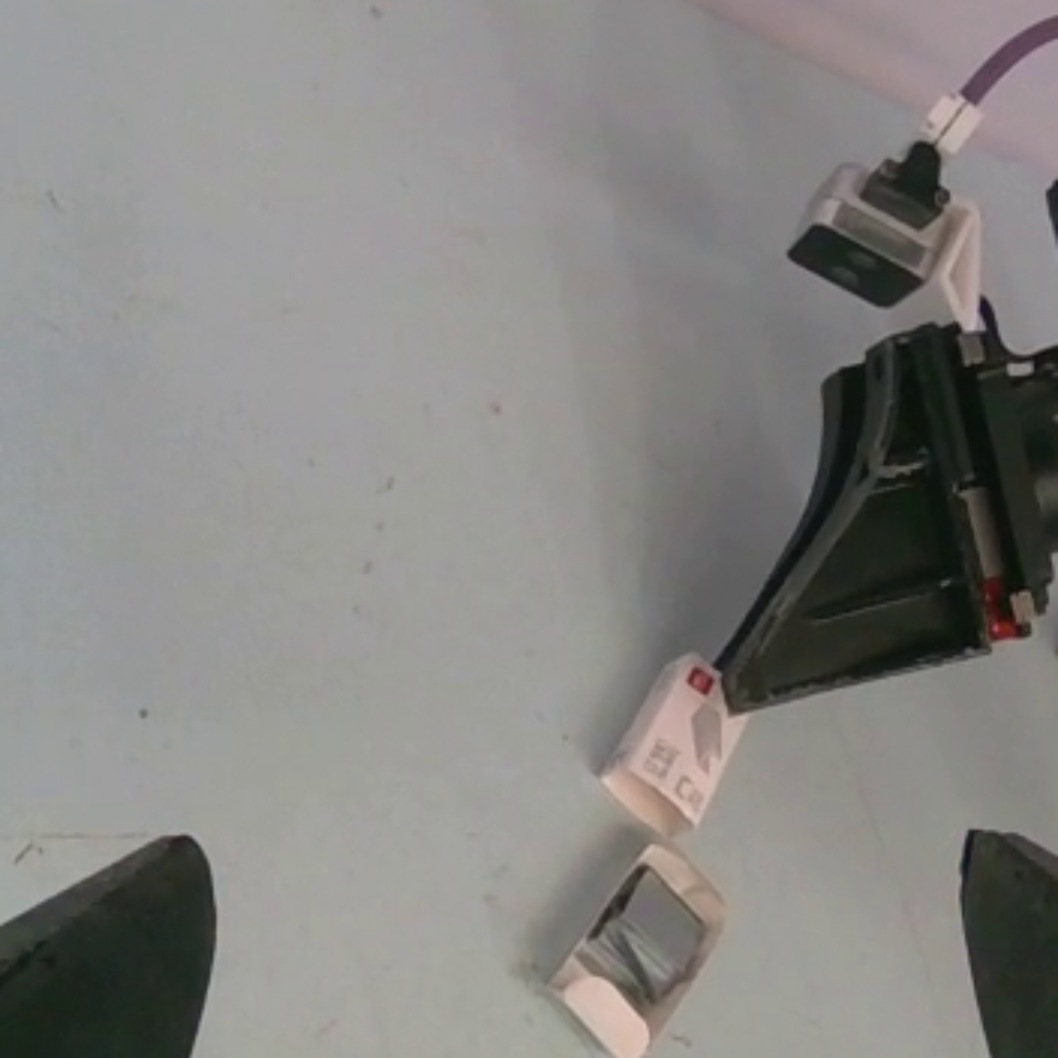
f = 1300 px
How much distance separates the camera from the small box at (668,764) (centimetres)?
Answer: approx. 40.7 centimetres
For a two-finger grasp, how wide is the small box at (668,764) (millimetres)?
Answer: approx. 34 millimetres
